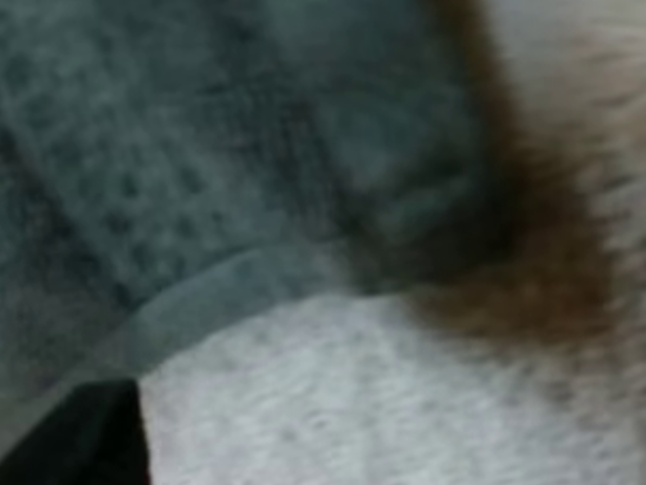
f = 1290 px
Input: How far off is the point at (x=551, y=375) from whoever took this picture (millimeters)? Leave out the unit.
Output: 142
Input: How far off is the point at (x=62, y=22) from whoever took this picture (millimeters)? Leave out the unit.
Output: 171
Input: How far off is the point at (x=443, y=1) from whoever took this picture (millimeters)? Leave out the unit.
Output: 135
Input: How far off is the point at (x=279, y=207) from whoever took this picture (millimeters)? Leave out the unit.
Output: 158
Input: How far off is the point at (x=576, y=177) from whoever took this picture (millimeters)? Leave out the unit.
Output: 132
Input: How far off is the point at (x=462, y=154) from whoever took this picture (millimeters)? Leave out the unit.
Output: 140
